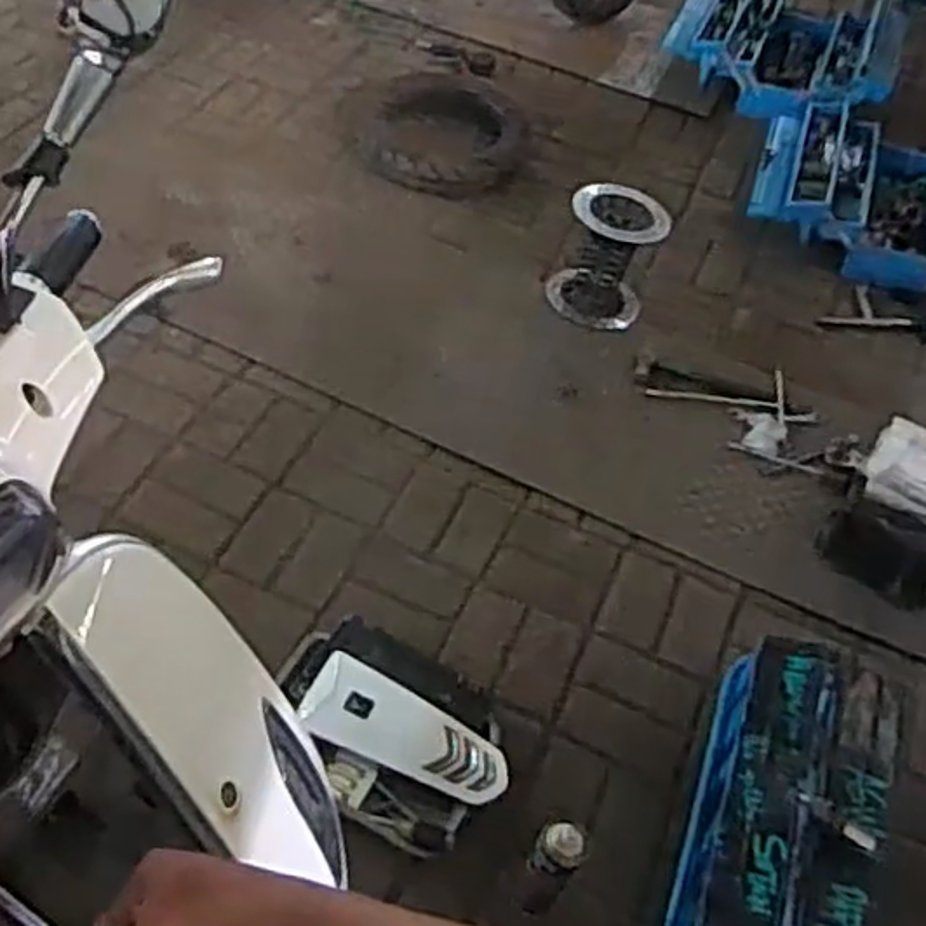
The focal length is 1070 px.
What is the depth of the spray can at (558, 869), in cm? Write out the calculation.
Edge pixels: (568, 821), (537, 916)
True size ≈ 13.2 cm
Size in pixels = √((568 − 537)² + (916 − 821)²) = 100 px
Depth = focal length × true size / size in pixels = 1070 × 13.2 / 100 = 141.2 cm
